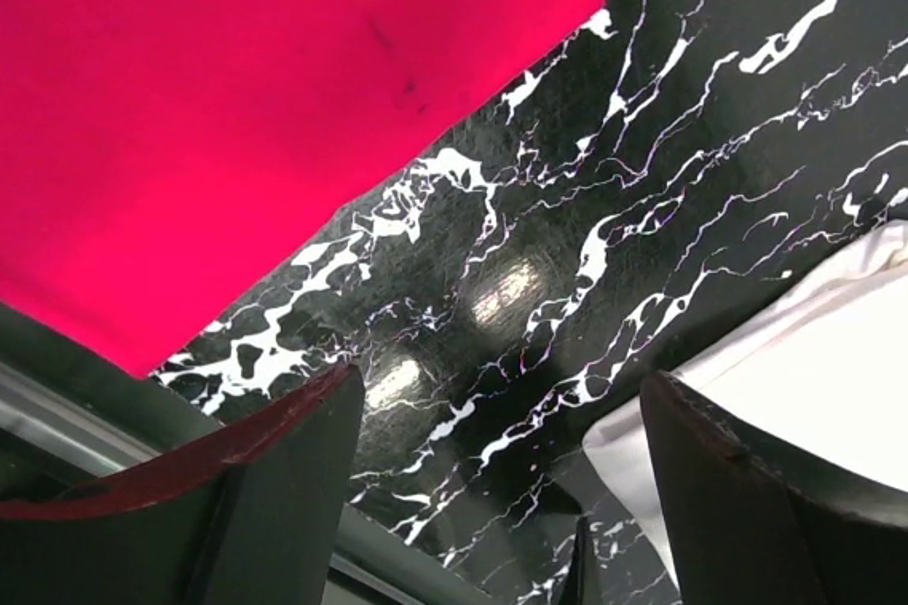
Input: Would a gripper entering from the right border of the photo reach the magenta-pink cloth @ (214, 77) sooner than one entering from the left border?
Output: no
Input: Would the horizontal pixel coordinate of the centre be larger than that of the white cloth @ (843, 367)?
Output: no
